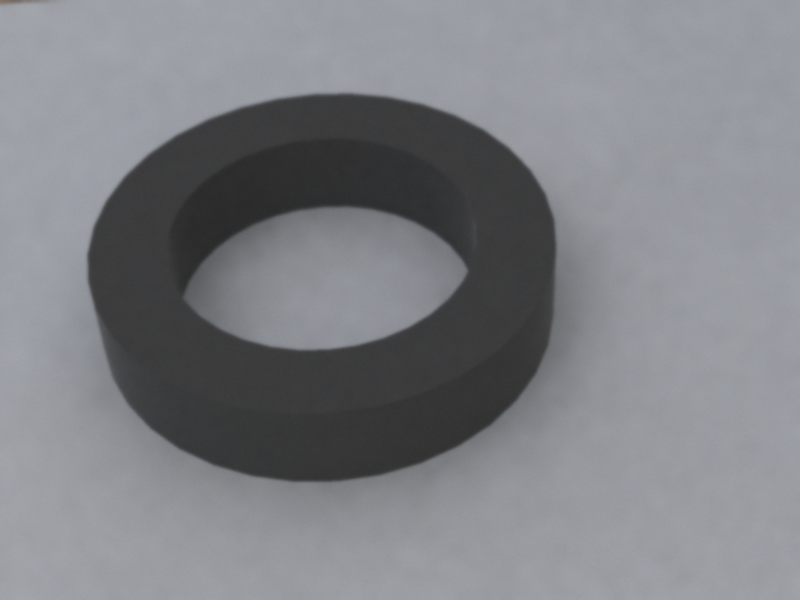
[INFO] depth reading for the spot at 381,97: 43.0cm
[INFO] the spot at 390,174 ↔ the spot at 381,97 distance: 2.3cm
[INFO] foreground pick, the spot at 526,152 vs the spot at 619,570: the spot at 619,570
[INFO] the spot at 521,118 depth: 45.9cm
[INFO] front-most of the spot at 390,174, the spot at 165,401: the spot at 165,401
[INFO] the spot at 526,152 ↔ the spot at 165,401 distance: 13.8cm
